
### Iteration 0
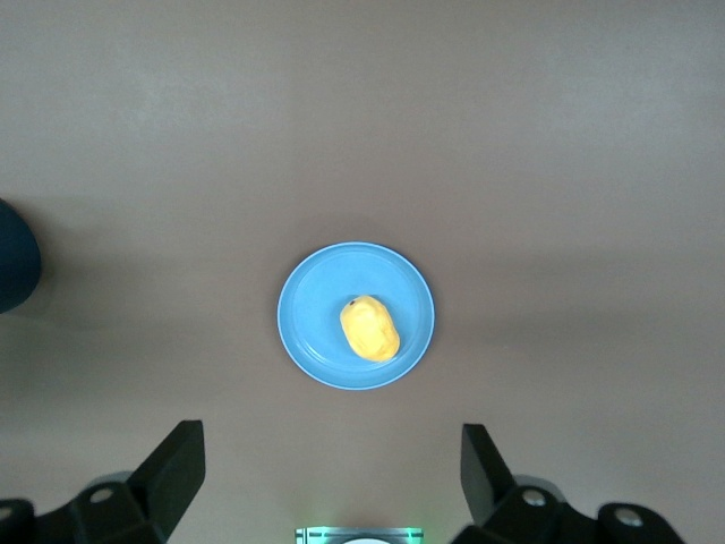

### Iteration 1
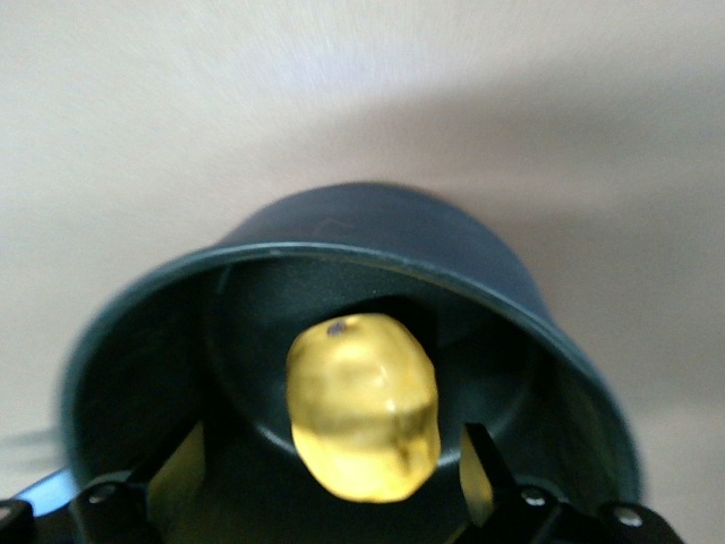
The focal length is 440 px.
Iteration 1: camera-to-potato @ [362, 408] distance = 15.4 centimeters.
